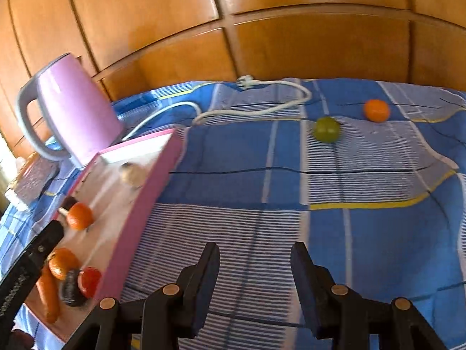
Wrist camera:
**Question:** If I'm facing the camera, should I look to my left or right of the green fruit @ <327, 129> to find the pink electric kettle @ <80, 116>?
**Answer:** Right.

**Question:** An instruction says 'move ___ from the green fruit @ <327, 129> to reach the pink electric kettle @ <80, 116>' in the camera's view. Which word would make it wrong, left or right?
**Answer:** Right.

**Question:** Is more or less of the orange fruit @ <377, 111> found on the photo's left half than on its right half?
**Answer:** Less.

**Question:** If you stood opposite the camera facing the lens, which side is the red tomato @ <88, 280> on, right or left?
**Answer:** Right.

